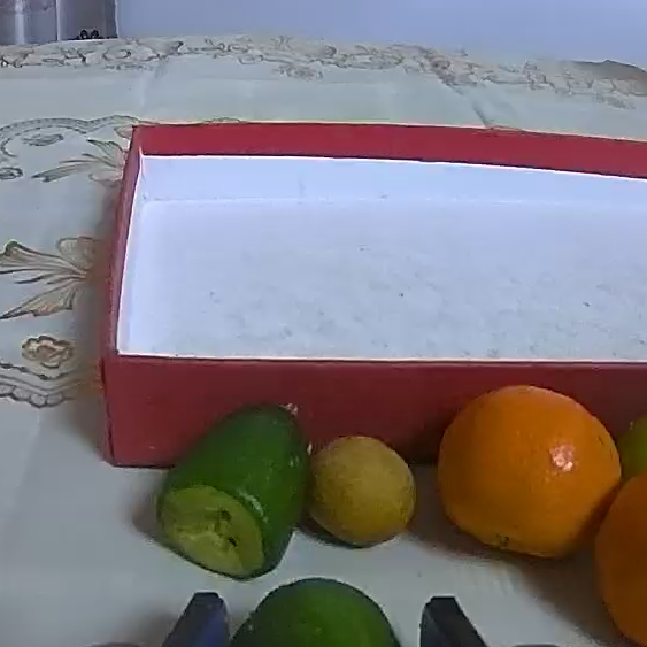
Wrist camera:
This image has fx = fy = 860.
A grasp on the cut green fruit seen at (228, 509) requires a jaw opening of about 2.9 centimetres.
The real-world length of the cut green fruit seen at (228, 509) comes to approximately 4.1 centimetres.
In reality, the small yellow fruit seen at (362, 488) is 2.4 centimetres wide.
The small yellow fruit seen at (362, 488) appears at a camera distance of 19.6 centimetres.
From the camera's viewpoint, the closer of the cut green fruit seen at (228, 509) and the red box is the cut green fruit.
